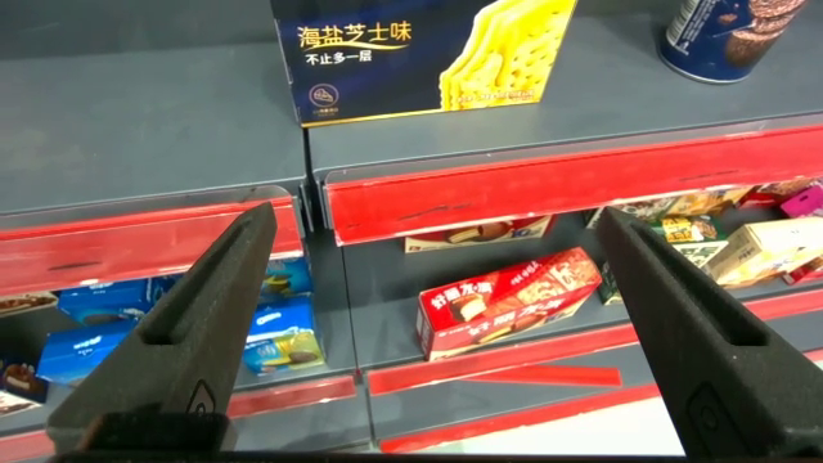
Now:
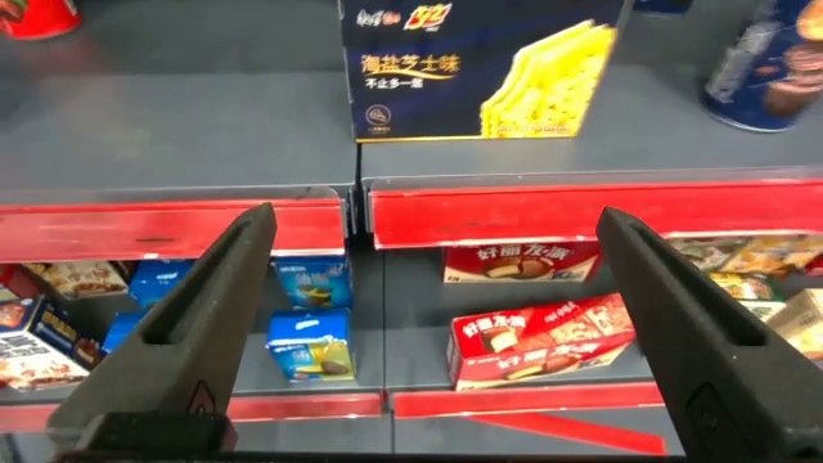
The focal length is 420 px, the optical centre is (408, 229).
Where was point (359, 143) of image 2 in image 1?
[305, 128]
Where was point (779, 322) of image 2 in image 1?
[722, 257]
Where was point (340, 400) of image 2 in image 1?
[311, 387]
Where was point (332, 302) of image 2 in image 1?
[292, 288]
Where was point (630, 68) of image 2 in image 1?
[587, 21]
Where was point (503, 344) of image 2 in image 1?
[472, 312]
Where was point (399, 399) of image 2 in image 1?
[373, 377]
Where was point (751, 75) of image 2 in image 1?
[712, 23]
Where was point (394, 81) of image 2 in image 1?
[338, 55]
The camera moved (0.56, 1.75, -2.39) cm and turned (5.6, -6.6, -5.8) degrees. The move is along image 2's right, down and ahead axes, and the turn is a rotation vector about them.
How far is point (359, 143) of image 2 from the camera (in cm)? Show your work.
In image 1: (305, 128)
Lens distortion: small
Without the rotation = (305, 128) rotated by (-5.6, 6.6, 5.8) degrees = (365, 165)
Parallax in y = 165 - 143 = 22 px
Pixels from centre = 165 - 229 = -64 px
Depth = (focal length · move down - pixels from centre · move ahead) / parallax = (420 · 1.75 - (-64) · (-2.39)) / 22 = (735 - 152.96) / 22 = 582.04 / 22 = 26.5 cm
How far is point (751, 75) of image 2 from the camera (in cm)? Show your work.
In image 1: (712, 23)
Lens distortion: small
Without the rotation = (712, 23) rotated by (-5.6, 6.6, 5.8) degrees = (797, 90)
Parallax in x = 797 - 751 = 46 px
Pixels from centre = 797 - 408 = 389 px
Depth = (focal length · move right - pixels from centre · move ahead) / parallax = (420 · 0.56 - 389 · (-2.39)) / 46 = (235.2 - (-929.71)) / 46 = 1164.91 / 46 = 25.3 cm
